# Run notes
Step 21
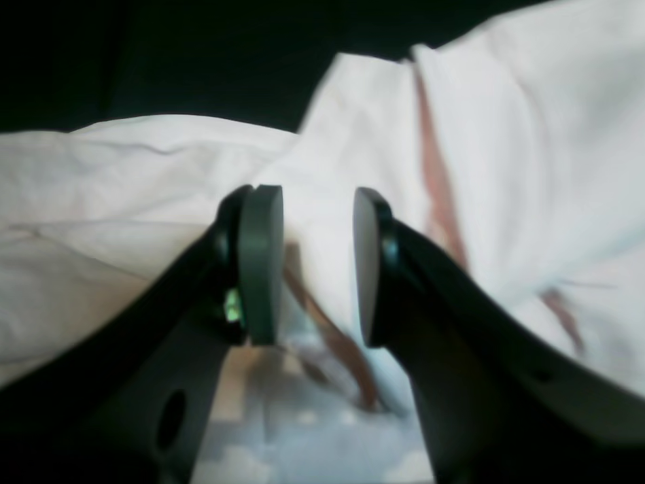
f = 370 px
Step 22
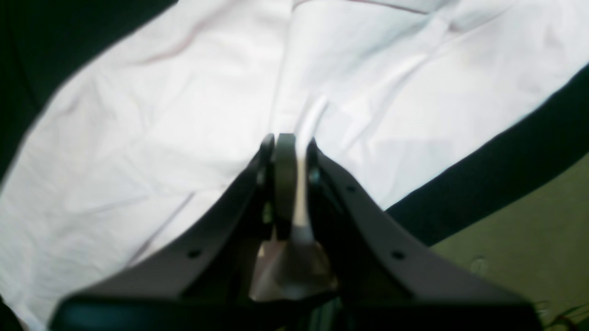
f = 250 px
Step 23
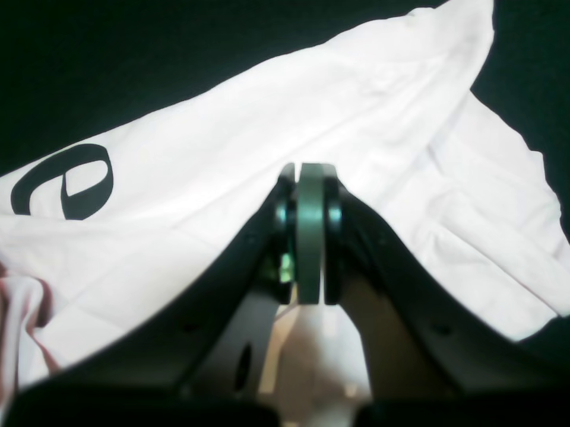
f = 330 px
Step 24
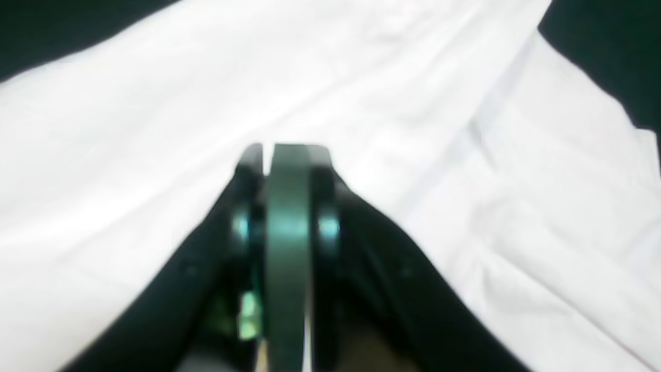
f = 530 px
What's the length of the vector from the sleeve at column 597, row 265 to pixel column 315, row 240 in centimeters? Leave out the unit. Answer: 12.7
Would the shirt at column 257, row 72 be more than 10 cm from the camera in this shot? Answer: Yes.
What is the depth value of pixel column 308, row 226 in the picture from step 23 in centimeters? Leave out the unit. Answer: 8.9
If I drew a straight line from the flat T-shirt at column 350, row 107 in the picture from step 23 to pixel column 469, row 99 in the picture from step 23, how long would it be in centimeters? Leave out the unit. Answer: 6.9
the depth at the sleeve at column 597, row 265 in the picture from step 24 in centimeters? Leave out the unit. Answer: 17.8
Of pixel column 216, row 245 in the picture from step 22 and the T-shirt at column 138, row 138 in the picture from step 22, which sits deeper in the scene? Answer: T-shirt at column 138, row 138 in the picture from step 22
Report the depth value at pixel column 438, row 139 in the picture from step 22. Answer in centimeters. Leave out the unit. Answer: 15.8
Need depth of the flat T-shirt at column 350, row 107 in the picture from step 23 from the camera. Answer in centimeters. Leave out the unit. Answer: 17.6
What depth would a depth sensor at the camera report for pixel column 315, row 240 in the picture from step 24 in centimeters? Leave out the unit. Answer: 9.0
